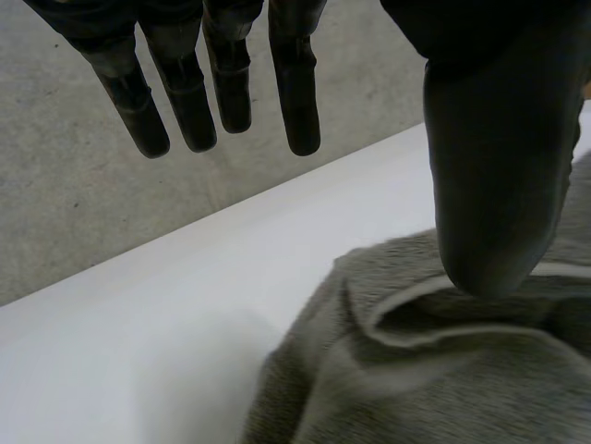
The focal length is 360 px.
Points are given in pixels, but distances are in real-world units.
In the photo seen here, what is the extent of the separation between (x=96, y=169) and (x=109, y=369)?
0.34 meters

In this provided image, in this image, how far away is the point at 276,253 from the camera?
509mm

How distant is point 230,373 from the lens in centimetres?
33.7

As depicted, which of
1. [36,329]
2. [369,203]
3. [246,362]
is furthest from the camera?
[369,203]

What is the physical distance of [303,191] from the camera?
67.7cm

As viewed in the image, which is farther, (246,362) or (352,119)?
(352,119)

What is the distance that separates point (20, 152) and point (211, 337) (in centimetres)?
40.4

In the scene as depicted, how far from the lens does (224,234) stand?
23.06 inches

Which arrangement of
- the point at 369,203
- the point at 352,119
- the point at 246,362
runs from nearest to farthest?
the point at 246,362
the point at 369,203
the point at 352,119

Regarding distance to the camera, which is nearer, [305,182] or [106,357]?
[106,357]

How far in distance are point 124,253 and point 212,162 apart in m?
0.22

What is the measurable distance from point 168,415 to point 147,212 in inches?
15.48

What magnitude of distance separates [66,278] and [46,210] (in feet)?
0.37

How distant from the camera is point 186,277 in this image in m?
0.50

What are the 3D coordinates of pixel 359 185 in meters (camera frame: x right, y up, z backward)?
(0.115, 0.072, -0.660)

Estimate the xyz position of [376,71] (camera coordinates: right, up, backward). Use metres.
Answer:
(0.180, 0.345, -0.811)

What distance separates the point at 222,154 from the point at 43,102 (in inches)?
10.91

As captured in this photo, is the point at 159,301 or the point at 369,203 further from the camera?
the point at 369,203

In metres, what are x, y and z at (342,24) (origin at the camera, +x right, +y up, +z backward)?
(0.095, 0.414, -0.744)

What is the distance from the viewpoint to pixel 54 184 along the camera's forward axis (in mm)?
546

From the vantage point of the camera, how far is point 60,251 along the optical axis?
1.857 feet

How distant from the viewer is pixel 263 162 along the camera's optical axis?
0.71 metres

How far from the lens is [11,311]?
518mm
